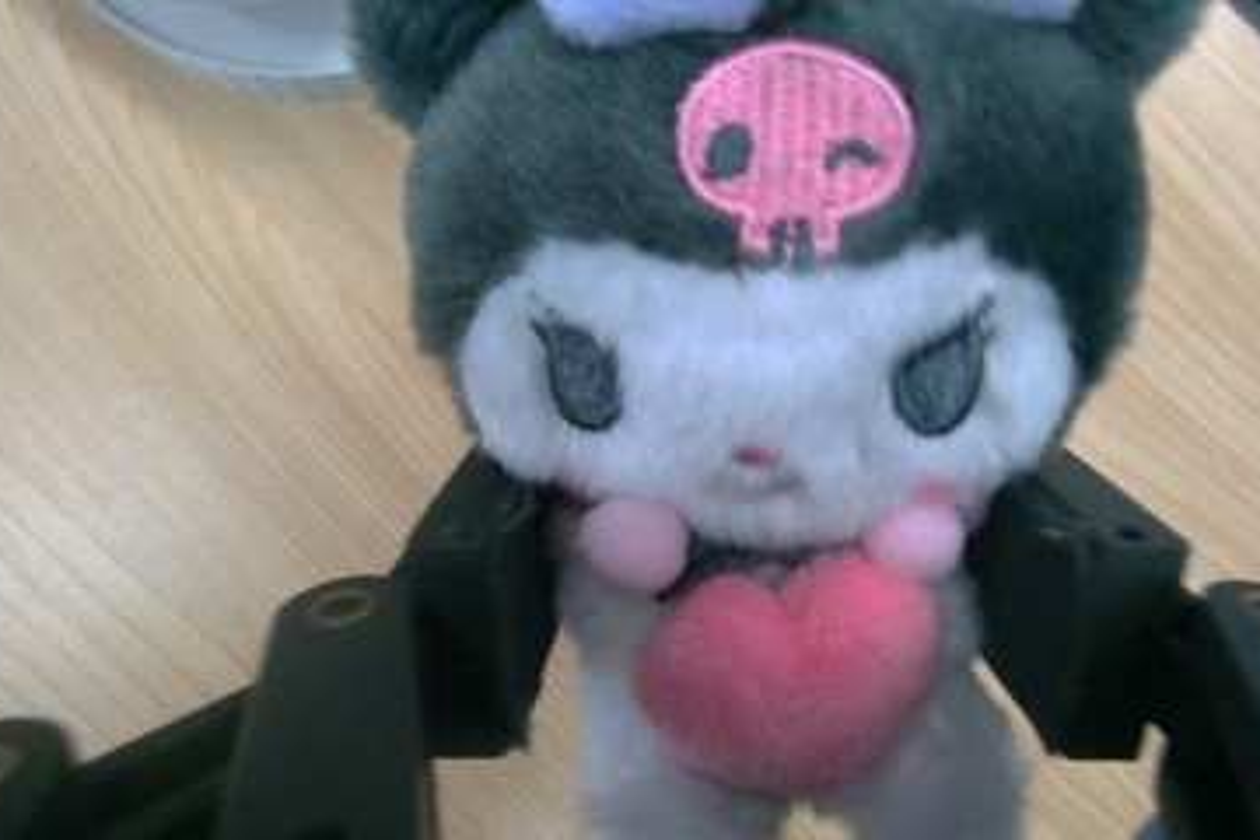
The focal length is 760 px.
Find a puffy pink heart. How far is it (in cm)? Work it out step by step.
Location: (785, 677)
Edges: (642, 707), (935, 655)
Span in pixels = √((935 - 642)² + (707 - 655)²) = 298 px
Physical span ≈ 3.1 cm
Depth = focal length · physical span / span in pixels = 760 · 3.1 / 298 = 7.9 cm
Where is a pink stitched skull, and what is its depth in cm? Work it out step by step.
Location: (796, 117)
Edges: (715, 64), (864, 213)
Span in pixels = √((864 - 715)² + (213 - 64)²) = 211 px
Physical span ≈ 1.8 cm
Depth = focal length · physical span / span in pixels = 760 · 1.8 / 211 = 6.5 cm
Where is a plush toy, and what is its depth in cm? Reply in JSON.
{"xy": [778, 208], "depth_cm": 6.5}
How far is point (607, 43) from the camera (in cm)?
6.5
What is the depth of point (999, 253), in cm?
6.8
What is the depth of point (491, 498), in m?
0.080
